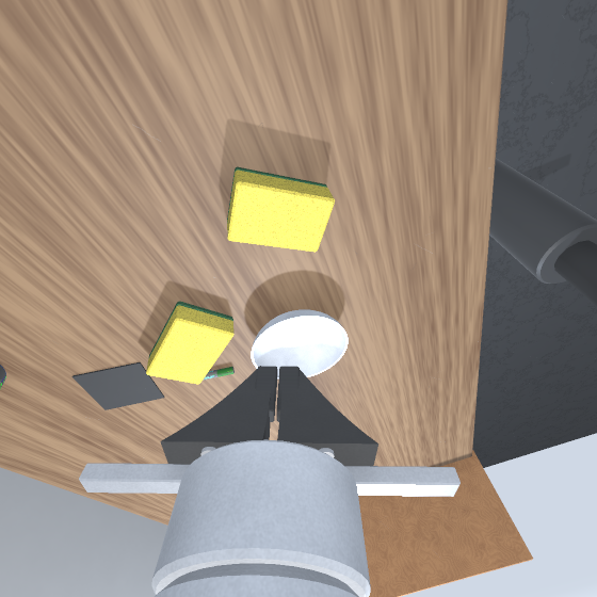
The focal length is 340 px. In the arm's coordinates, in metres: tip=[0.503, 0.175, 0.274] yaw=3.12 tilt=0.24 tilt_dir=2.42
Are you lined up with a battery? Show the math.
Battery: pixel (220, 373)
Where the gripper would land: (249, 196)
Gap right in the picture ≈ -0.063 m
Gap up in the picture ≈ -0.265 m
Picture right, in the arm's axes = (cos(yaw), sin(yaw)) = (cos(3.12), sin(3.12)) = (-1.000, 0.022)
Picture up, in the arm's axes = (-sin(yaw), cos(yaw)) = (-0.022, -1.000)
Move = gap right × picture right + gap up × picture up = -0.063 × (-1.000, 0.022) + (-0.265) × (-0.022, -1.000) = (0.069, 0.264) m
Target = tip + move = (0.503, 0.175) + (0.069, 0.264) = (0.572, 0.439) m
Distance to move = √(0.069² + 0.264²) = 0.273 m
Lined up (within 0.02 m)? 0.273 ≥ 0.02, so no
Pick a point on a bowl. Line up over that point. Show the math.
Bowl: pixel (301, 342)
Where the gripper would land: (249, 196)
Gap right in the picture ≈ 0.051 m
Gap up in the picture ≈ -0.230 m
Picture right, in the arm's axes = (cos(yaw), sin(yaw)) = (cos(3.12), sin(3.12)) = (-1.000, 0.022)
Picture up, in the arm's axes = (-sin(yaw), cos(yaw)) = (-0.022, -1.000)
Move = gap right × picture right + gap up × picture up = 0.051 × (-1.000, 0.022) + (-0.230) × (-0.022, -1.000) = (-0.046, 0.231) m
Target = tip + move = (0.503, 0.175) + (-0.046, 0.231) = (0.457, 0.406) m
Distance to move = √((-0.046)² + 0.231²) = 0.236 m
Lined up already (within 0.02 m)? 0.236 ≥ 0.02, so no
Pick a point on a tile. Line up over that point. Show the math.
Tile: pixel (119, 386)
Where the gripper would land: (249, 196)
Gap right in the picture ≈ -0.198 m
Gap up in the picture ≈ -0.272 m
Picture right, in the arm's axes = (cos(yaw), sin(yaw)) = (cos(3.12), sin(3.12)) = (-1.000, 0.022)
Picture up, in the arm's axes = (-sin(yaw), cos(yaw)) = (-0.022, -1.000)
Move = gap right × picture right + gap up × picture up = -0.198 × (-1.000, 0.022) + (-0.272) × (-0.022, -1.000) = (0.204, 0.268) m
Target = tip + move = (0.503, 0.175) + (0.204, 0.268) = (0.707, 0.443) m
Distance to move = √(0.204² + 0.268²) = 0.337 m
Lined up already (within 0.02 m)? 0.337 ≥ 0.02, so no
